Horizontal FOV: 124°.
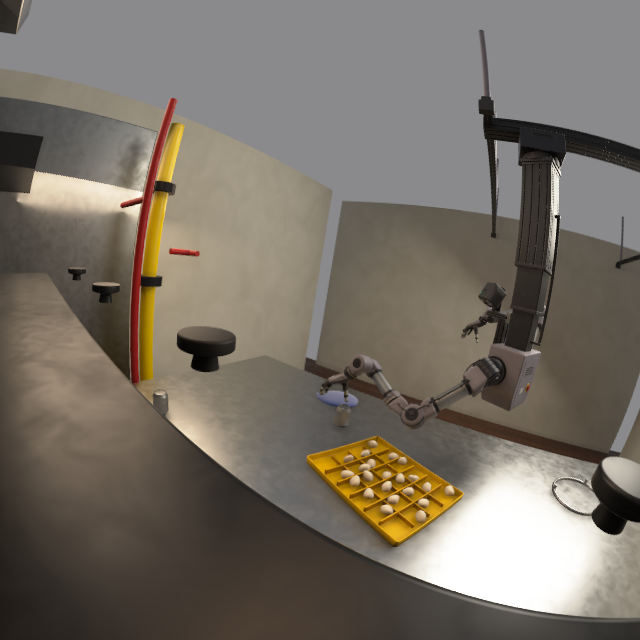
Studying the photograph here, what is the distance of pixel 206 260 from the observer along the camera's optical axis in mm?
2514

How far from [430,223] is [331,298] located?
190.7cm

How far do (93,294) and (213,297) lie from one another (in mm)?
1207

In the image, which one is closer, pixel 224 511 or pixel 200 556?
pixel 200 556

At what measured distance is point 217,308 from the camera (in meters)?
2.757

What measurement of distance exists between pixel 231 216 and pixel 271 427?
211.6cm

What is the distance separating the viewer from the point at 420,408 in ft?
3.462

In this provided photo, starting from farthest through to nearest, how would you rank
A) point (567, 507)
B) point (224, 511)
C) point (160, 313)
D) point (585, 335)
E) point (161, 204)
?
point (585, 335)
point (160, 313)
point (161, 204)
point (567, 507)
point (224, 511)

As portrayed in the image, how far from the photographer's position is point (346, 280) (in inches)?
176.56

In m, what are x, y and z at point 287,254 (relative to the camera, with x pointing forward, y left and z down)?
(3.441, 0.387, -0.780)

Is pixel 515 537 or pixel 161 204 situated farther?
pixel 161 204

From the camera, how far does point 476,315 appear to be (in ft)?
11.383

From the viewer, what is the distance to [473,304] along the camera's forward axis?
348.3 centimetres

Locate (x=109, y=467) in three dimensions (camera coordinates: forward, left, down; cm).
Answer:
(14.5, 14.1, 9.9)

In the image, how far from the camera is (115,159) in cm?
146.3

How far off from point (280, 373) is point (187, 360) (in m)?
1.208

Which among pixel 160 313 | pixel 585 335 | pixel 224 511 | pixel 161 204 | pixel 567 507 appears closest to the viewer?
pixel 224 511

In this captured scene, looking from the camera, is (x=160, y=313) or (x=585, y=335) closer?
(x=160, y=313)

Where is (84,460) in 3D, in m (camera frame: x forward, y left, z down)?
(0.140, 0.161, 0.096)

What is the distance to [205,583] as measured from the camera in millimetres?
91

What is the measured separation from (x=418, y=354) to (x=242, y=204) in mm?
2958

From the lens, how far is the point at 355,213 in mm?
4320

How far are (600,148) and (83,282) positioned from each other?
302.1 centimetres
